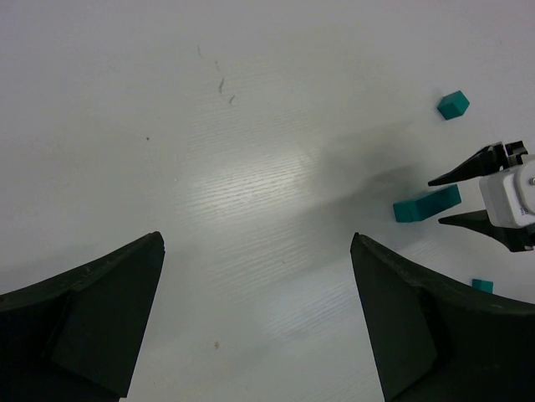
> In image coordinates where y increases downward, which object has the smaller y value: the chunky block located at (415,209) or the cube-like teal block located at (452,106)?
The cube-like teal block
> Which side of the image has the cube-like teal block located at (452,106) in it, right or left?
Right
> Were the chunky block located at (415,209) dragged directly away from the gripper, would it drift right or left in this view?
Right
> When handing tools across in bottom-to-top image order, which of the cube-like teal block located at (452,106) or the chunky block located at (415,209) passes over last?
The cube-like teal block
